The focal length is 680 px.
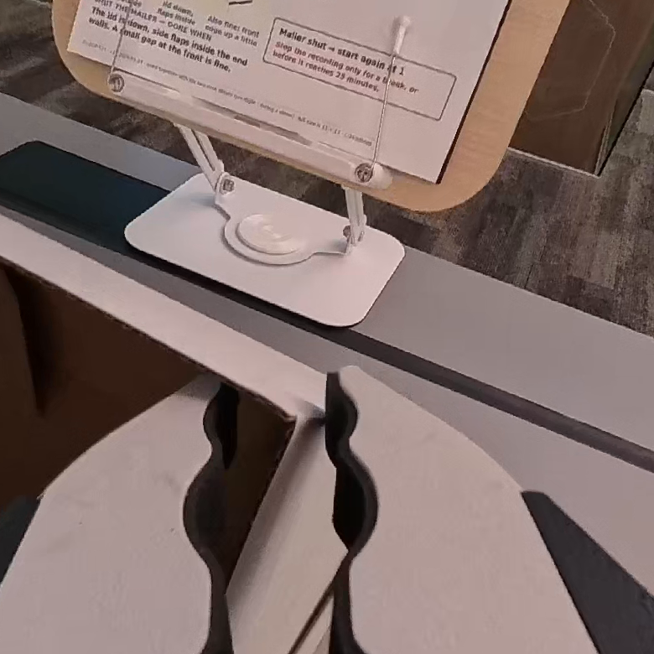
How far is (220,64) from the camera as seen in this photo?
485mm

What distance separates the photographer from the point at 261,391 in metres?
0.122

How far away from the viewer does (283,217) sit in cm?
65.5

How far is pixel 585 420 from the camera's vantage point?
0.526 meters

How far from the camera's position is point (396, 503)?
91 mm

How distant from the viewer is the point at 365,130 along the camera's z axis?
46.5 centimetres

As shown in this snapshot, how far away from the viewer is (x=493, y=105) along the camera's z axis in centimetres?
44.8

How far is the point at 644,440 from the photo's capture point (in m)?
0.520

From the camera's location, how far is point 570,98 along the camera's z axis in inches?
106.01
